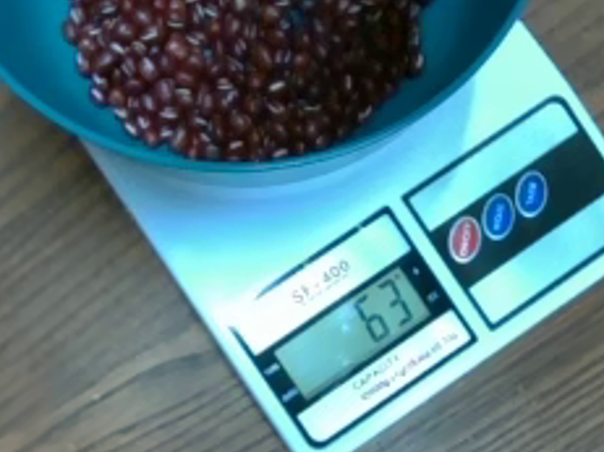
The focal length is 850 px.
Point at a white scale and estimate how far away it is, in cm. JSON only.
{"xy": [369, 270], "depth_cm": 28.9}
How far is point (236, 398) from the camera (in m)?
0.303
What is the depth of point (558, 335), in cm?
30.8
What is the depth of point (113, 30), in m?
0.271
